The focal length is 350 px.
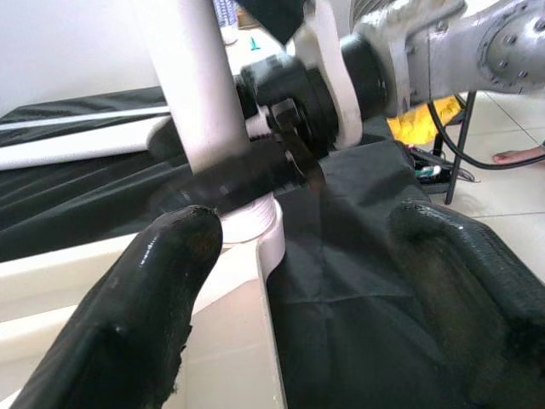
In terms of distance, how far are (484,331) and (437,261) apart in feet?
0.06

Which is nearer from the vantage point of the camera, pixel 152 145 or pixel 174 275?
pixel 174 275

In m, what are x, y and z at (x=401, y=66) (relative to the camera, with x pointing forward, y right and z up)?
(0.178, 0.067, 0.073)

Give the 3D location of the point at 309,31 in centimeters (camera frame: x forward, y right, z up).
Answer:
(15.3, 1.6, 7.8)

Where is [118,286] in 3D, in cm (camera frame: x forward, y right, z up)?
(6.2, -2.8, -1.5)

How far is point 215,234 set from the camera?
95 millimetres

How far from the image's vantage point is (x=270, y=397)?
171 mm

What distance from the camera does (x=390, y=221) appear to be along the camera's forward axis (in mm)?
100

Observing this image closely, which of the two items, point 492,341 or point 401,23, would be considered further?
point 401,23

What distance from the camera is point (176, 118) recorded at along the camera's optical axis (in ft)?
0.56

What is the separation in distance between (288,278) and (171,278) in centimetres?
20.1

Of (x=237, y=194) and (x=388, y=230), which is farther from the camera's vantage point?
(x=237, y=194)

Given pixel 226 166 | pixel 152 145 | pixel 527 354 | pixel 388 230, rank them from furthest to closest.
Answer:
pixel 152 145, pixel 226 166, pixel 388 230, pixel 527 354

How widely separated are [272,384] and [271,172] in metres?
0.11

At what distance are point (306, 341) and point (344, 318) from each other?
0.03 meters

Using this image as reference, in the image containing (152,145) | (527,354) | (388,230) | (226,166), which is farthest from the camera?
(152,145)

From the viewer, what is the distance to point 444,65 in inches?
7.17

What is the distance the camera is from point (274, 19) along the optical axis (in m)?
0.15

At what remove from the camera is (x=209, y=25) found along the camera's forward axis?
0.15 meters

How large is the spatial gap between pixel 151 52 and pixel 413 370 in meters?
0.22

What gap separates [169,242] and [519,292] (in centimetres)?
6.7

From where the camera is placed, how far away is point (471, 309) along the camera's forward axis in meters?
0.07

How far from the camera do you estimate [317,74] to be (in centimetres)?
16.7
